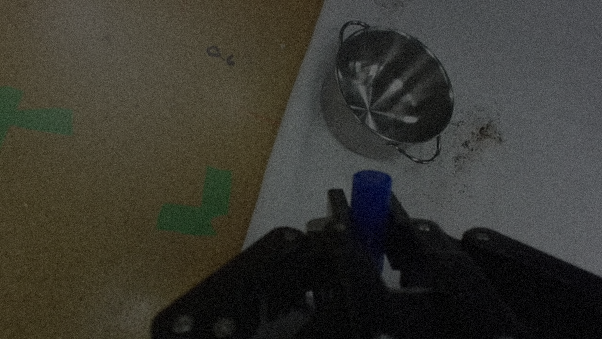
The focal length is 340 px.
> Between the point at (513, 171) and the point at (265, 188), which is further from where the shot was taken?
the point at (513, 171)
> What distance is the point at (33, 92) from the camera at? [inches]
Its depth is about 10.6 inches.
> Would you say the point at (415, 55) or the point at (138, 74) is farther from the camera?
The point at (415, 55) is the farther one.
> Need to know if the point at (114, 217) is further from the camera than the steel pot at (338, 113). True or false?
False.
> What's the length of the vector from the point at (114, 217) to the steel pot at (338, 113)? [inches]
About 7.9 inches apart.
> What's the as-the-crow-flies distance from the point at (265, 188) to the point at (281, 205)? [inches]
About 0.8 inches apart.
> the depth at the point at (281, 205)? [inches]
The point at (281, 205) sits about 11.5 inches away.
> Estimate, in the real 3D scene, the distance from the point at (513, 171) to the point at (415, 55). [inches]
It's about 6.9 inches.
